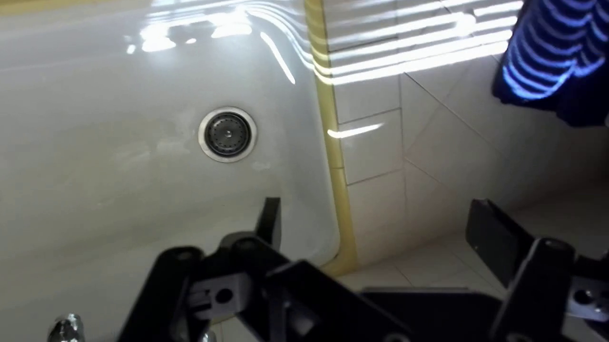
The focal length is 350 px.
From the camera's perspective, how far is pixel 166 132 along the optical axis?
64.7 centimetres

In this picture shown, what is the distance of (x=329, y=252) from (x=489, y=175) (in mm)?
345

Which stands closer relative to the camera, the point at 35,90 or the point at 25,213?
the point at 35,90

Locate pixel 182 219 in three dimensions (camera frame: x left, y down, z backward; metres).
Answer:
(0.253, 0.096, -0.713)

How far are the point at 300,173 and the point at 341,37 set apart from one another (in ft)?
0.947

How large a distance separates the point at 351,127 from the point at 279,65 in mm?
174

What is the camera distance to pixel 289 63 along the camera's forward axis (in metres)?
0.573

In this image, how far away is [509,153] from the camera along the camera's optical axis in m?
0.674

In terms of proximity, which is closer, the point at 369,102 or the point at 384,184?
the point at 369,102

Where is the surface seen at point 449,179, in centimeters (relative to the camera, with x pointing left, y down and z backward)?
(-26.7, 1.2, -65.5)

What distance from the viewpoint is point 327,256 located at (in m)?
0.661

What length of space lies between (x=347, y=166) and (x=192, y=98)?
307 millimetres

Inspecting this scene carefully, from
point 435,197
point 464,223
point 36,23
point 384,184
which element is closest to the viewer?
point 36,23

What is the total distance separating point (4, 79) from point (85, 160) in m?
0.164

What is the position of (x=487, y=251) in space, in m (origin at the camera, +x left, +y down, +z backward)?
(-0.073, 0.032, -0.142)

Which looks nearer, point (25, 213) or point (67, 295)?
point (25, 213)

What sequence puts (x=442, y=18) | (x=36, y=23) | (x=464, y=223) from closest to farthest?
(x=36, y=23) → (x=442, y=18) → (x=464, y=223)

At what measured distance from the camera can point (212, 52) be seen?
0.611 m

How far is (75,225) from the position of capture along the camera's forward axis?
0.652 metres

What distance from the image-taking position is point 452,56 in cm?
55.9

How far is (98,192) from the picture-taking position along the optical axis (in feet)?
2.118

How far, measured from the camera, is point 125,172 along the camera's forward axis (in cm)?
64.9

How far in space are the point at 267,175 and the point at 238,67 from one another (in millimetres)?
225
